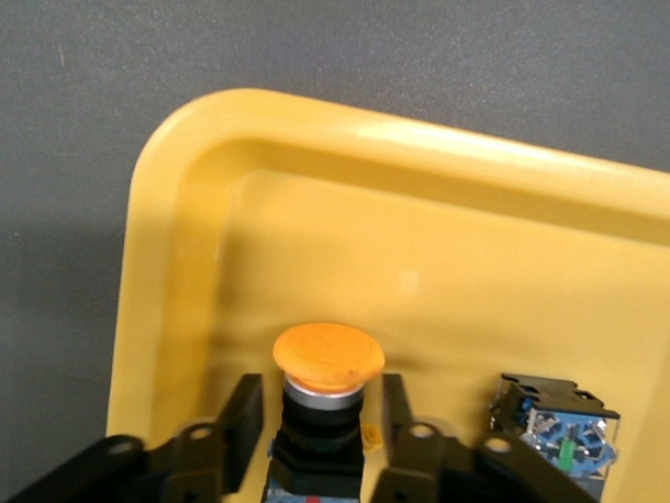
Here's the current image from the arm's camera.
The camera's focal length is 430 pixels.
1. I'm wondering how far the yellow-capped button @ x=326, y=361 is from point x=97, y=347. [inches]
Roughly 3.9 inches
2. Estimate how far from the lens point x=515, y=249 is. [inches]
Roughly 6.6 inches
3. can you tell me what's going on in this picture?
a black two-fingered gripper is positioned around an orange-topped push button over a yellow tray, with a small blue and black component also in the tray, all on a dark grey surface.
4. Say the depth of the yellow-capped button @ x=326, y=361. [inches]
Roughly 5.6 inches
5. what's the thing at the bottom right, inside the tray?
a small black and blue switch-like block
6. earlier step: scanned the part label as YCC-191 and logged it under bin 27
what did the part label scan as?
the part label scanned as YCC-191.
